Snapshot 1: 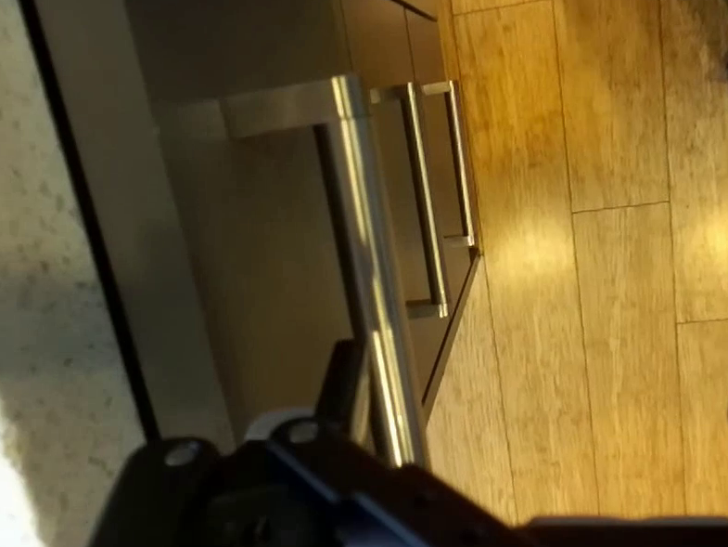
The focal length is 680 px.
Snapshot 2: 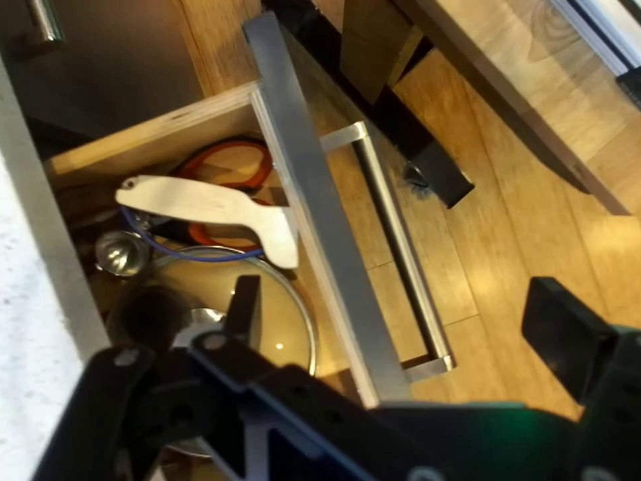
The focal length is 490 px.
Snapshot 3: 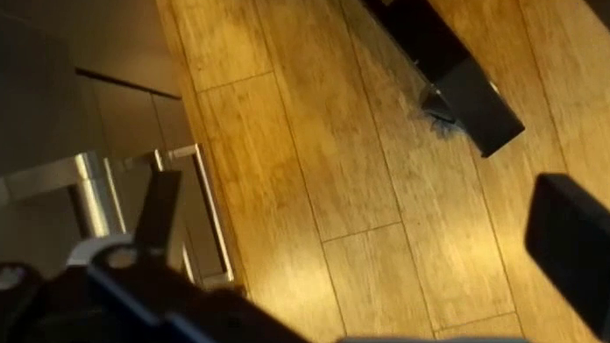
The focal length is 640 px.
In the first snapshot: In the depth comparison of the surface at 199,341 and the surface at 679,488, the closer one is the surface at 199,341.
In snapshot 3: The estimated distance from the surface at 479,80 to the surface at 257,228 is 41 cm.
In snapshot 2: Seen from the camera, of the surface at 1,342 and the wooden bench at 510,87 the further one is the wooden bench at 510,87.
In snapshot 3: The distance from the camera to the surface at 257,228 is 107 cm.
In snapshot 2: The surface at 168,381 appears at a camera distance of 11 cm.
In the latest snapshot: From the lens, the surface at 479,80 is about 95 cm away.
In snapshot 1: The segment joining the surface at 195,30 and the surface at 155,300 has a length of 6 cm.
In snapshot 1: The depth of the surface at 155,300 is 15 cm.
